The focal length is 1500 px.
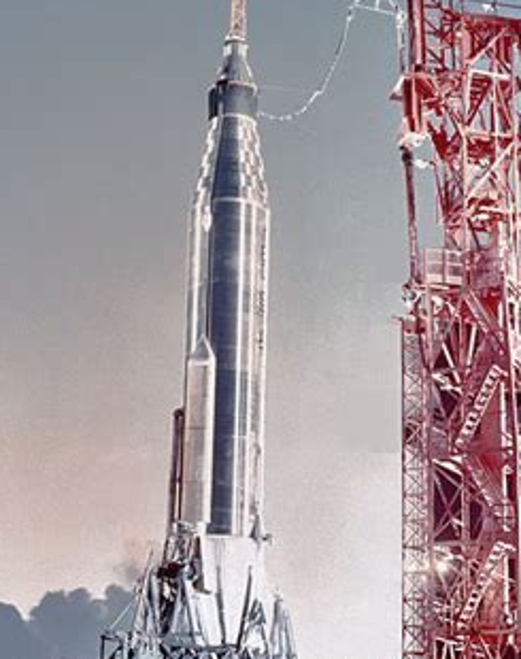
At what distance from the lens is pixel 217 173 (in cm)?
7226

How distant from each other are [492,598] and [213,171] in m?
24.6

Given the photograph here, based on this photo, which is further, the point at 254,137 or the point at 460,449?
the point at 254,137

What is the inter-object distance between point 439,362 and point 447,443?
13.3ft

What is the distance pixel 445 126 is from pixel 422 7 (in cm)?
535

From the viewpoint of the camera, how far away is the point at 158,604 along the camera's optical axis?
61977mm

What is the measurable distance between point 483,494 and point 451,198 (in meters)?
13.0

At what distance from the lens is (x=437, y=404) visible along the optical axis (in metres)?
65.2

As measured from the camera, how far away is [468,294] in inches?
2472

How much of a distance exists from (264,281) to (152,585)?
16654 millimetres

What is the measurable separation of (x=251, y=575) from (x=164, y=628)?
15.1 ft

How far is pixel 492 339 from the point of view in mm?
62869

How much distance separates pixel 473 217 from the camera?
64.8m

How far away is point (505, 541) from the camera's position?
5935 centimetres

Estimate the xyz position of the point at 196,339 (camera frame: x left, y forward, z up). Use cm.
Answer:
(298, 6970, -44)

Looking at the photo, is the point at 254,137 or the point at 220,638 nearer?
the point at 220,638

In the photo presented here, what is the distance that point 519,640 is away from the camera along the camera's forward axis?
57.6 metres

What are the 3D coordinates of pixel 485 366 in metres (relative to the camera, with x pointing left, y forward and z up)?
(-9.28, 62.21, -1.53)

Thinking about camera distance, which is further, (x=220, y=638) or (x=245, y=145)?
(x=245, y=145)

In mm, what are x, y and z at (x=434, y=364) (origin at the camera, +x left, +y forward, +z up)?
(-7528, 65133, -1512)

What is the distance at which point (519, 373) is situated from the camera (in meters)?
61.7
